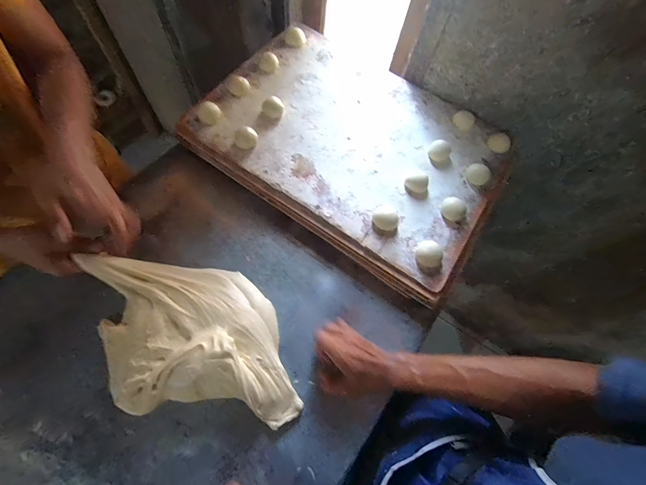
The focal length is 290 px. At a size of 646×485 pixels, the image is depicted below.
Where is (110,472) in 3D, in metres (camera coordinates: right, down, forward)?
(-0.286, 0.309, 0.395)

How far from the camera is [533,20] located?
0.503 m

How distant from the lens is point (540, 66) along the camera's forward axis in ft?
1.793

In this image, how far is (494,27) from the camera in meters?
0.541

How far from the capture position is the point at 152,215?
0.536 meters

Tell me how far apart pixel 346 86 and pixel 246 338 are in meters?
0.575

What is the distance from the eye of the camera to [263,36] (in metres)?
0.818

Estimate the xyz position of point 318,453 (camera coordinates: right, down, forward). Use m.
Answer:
(-0.007, 0.307, 0.427)

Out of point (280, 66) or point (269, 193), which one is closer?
point (269, 193)

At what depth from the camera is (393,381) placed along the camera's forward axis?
418mm

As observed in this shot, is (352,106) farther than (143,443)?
Yes

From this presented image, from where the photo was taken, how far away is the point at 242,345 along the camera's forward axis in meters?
0.441

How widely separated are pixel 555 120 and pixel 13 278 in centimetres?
110.3

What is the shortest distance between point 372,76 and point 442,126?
20.8 cm

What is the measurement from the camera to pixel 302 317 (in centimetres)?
50.0

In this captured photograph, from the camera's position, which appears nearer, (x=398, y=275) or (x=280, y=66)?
(x=398, y=275)

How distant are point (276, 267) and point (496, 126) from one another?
564 millimetres

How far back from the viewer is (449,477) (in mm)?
368

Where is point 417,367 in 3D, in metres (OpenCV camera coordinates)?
(0.135, 0.178, 0.418)

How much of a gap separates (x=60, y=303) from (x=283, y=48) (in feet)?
2.410

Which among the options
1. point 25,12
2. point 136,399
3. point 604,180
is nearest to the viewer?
point 136,399

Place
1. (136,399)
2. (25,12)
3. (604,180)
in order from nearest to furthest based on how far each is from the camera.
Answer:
1. (136,399)
2. (25,12)
3. (604,180)

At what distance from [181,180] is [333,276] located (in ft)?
1.189
